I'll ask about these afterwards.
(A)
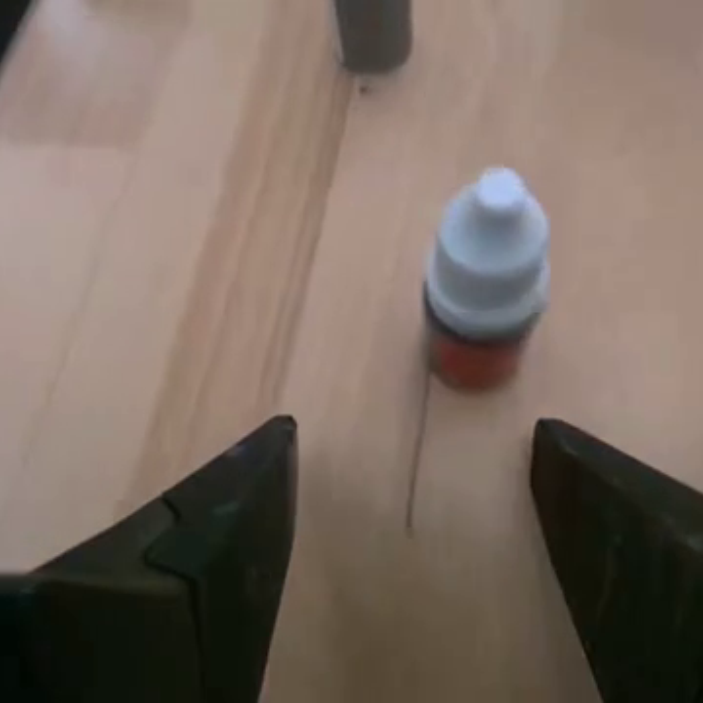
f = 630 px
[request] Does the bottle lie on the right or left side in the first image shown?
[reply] right
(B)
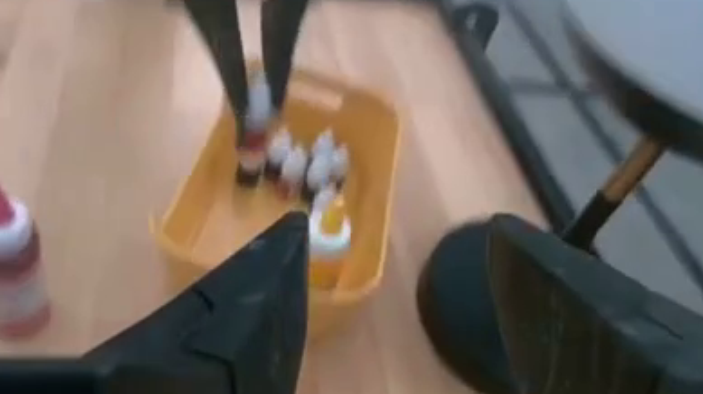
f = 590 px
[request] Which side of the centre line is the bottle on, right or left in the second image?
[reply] left
